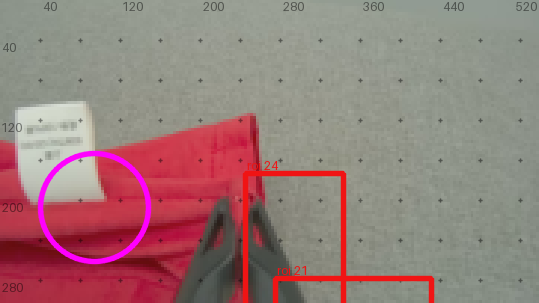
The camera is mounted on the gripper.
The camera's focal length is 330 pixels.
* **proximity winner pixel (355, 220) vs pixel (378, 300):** Pixel (378, 300).
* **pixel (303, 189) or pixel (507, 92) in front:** Pixel (303, 189).
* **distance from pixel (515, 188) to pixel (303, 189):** 121 mm.
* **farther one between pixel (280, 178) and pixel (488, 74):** Pixel (488, 74).
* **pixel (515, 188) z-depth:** 199 mm.
